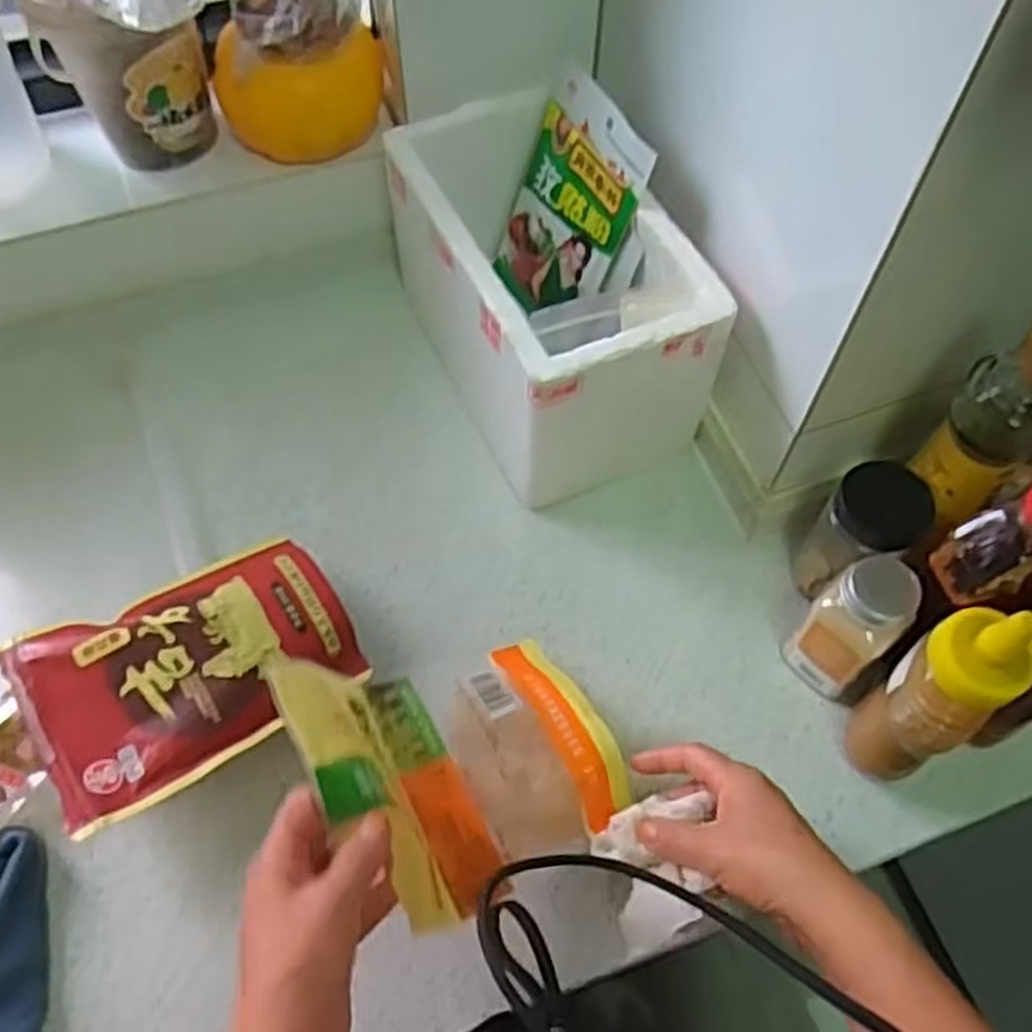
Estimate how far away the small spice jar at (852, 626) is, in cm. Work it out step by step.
Opposite edges: (909, 566), (799, 678)
Physical size ~ 10.0 cm
Size in pixels = sqrt((909 - 799)**2 + (678 - 566)**2) = 157 px
Focal length ~ 900 px
Distance from the camera = focal length * physical size / size in pixels = 900 * 10.0 / 157 = 57.3 cm
